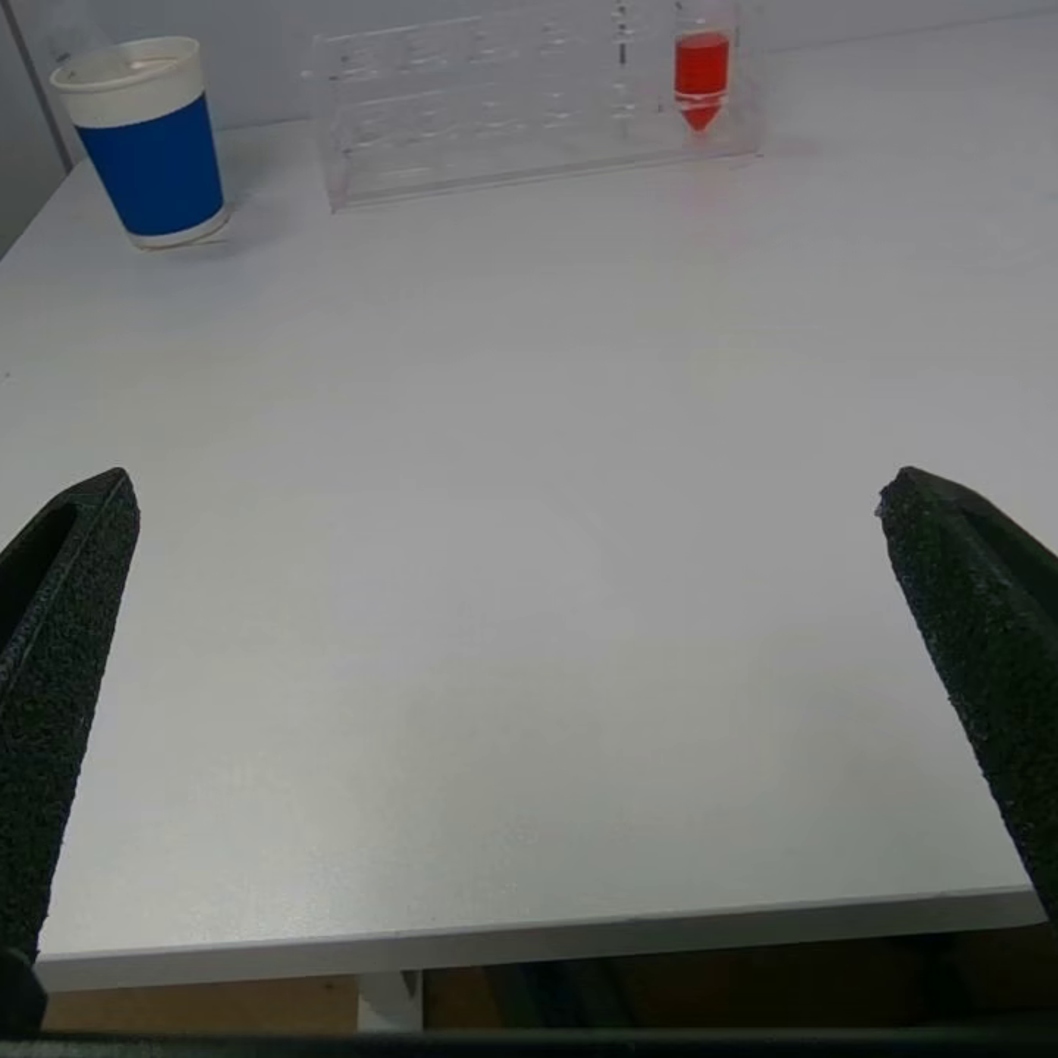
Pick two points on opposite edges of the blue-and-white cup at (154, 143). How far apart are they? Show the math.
Actual size ≈ 6.4 cm
Edge pixels: (90, 155), (211, 133)
Size in pixels = √((211 − 90)² + (155 − 133)²) = 123 px
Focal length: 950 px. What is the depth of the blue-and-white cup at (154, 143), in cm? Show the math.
Distance from the camera = focal length × actual size ÷ size in pixels = 950 × 6.4 ÷ 123 = 49.4 cm
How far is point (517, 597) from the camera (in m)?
0.292
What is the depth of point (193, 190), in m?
0.515
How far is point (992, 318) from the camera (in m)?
0.367
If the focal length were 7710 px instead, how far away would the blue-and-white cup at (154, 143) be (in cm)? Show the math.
Distance from the camera = focal length × actual size ÷ size in pixels = 7710 × 6.4 ÷ 123 = 401.2 cm
